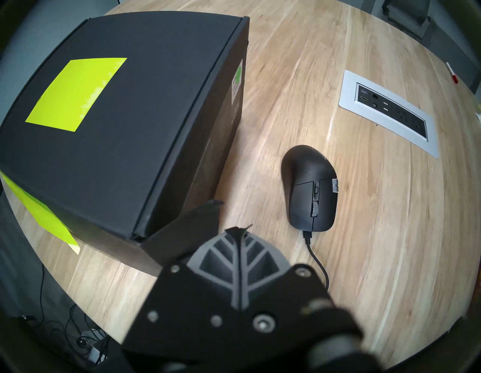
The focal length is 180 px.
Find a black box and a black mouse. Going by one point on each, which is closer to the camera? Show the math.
Black box: at (142, 159), depth ~ 10.0 cm
Black mouse: at (309, 178), depth ~ 22.2 cm
Comparison: 10.0 < 22.2
Answer: black box
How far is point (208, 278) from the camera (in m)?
0.07
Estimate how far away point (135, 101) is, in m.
0.12
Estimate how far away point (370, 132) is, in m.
0.30
